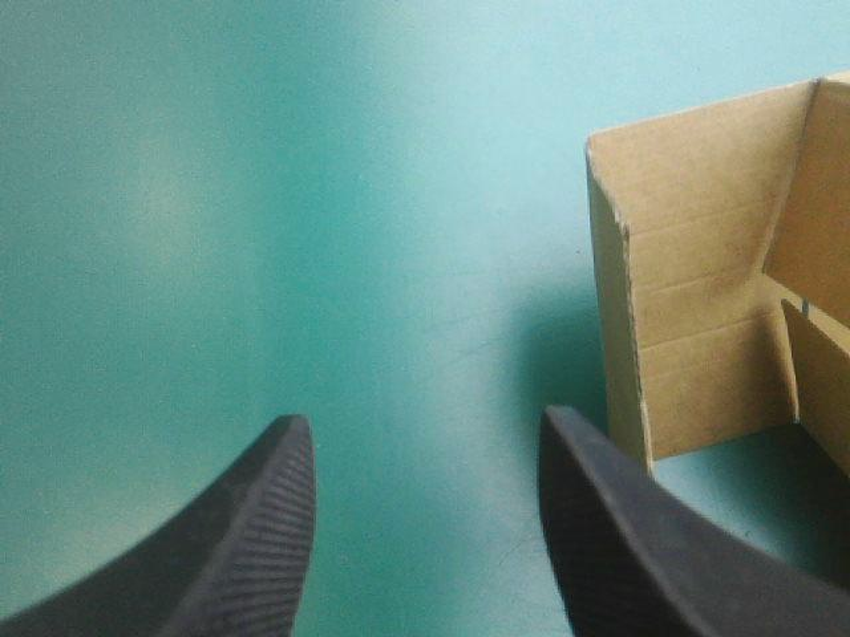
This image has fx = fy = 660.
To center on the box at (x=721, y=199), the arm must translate right.
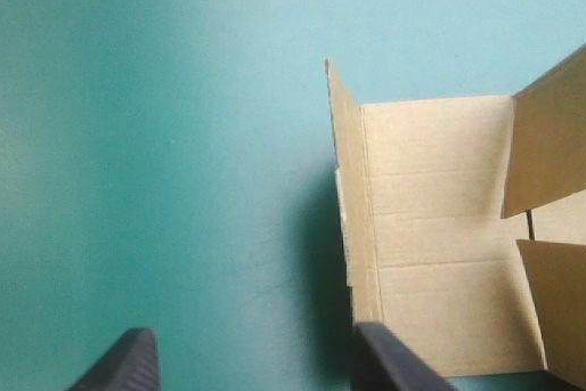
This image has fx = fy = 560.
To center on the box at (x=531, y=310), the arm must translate right.
